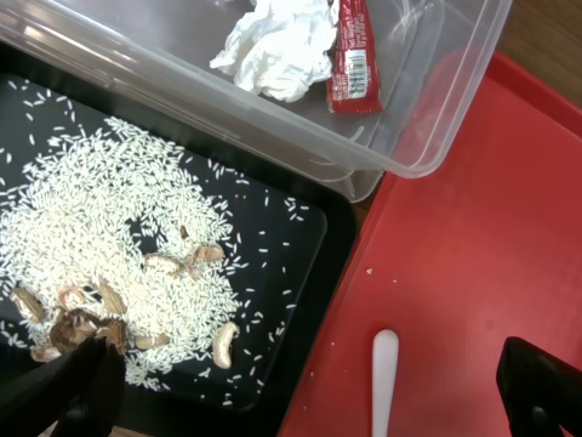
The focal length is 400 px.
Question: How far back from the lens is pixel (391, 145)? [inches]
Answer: 12.0 inches.

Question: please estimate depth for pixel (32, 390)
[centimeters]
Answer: 7.0 centimeters.

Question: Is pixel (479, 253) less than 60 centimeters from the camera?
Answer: Yep.

